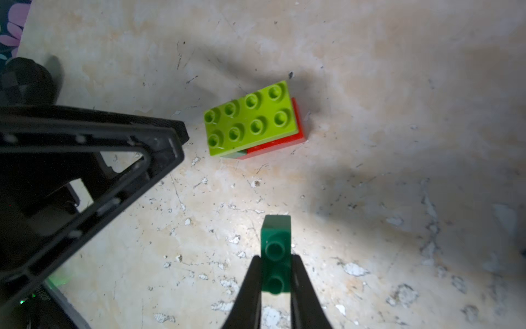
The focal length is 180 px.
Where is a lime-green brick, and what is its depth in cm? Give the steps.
Location: (253, 120)
Edges: (206, 132), (292, 106)
Apparent span = √((292 − 206)² + (132 − 106)²) = 90 px
True span ≈ 6.0 cm
Distance = focal length × true span / apparent span = 180 × 6.0 / 90 = 12.0 cm
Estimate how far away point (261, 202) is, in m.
0.166
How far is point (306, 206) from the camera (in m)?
0.154
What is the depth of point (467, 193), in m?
0.124
